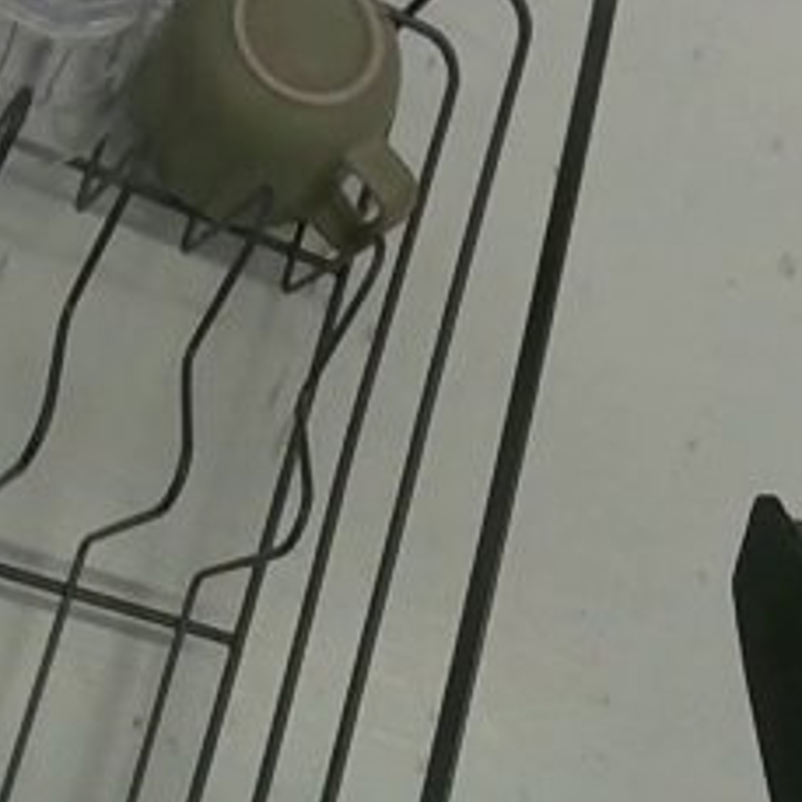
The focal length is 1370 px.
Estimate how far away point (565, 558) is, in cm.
42.6
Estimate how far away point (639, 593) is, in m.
0.435
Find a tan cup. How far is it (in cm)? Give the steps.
Position in the image: (264, 85)
Opposite edges: (136, 120), (397, 86)
Size in the image = √((397 − 136)² + (120 − 86)²) = 263 px
Physical size ≈ 6.8 cm
Depth = focal length × physical size / size in the image = 1370 × 6.8 / 263 = 35.4 cm
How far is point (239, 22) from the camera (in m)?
0.331
